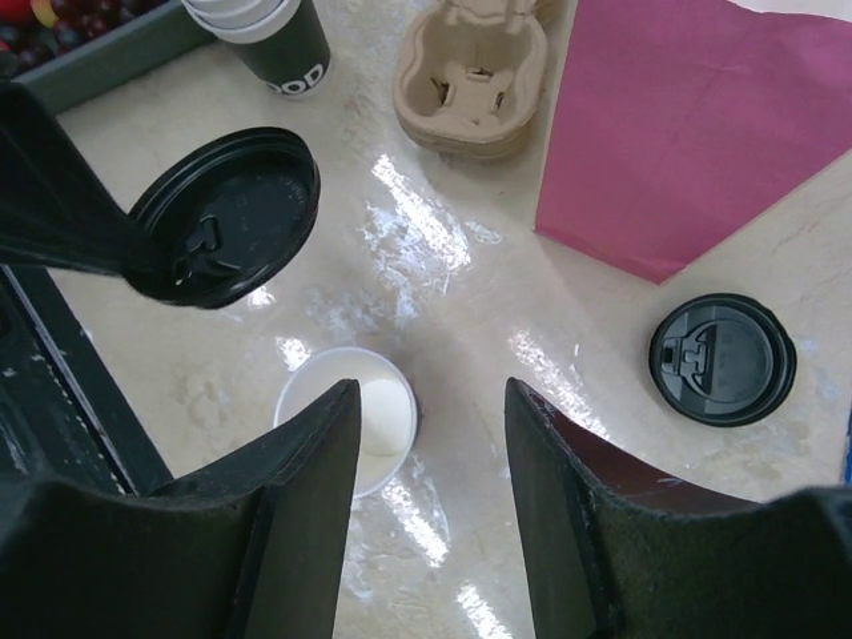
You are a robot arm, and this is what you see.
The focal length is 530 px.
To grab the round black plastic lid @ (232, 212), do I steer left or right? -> Left for the round black plastic lid @ (232, 212).
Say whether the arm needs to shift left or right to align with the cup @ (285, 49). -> My answer: left.
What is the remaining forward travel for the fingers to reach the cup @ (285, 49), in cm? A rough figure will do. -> About 33 cm, forward only.
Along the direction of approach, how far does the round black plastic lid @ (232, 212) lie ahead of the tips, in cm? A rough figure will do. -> 10 cm more.
